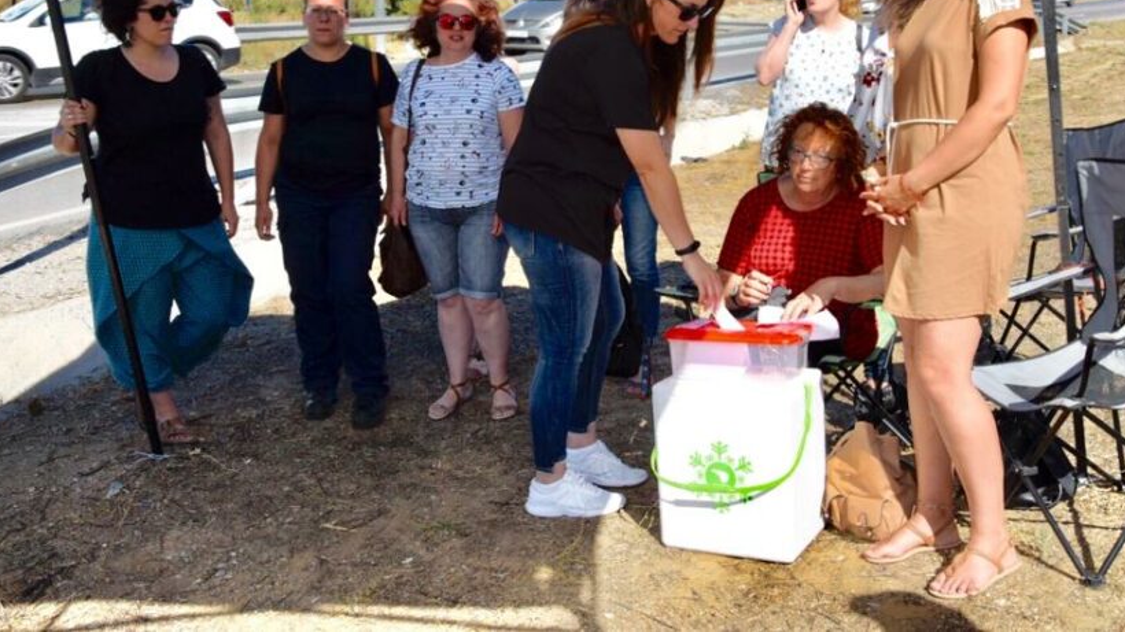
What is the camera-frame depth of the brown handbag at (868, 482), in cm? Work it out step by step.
Edge pixels: (868, 422), (869, 542)
True size parallel to the image plane: about 34.0 cm
Apparent size = sqrt((869 - 868)^2 + (542 - 422)^2) = 120 px
Focal length: about 1180 px
Distance from the camera = focal length * true size / apparent size = 1180 * 34.0 / 120 = 334.3 cm
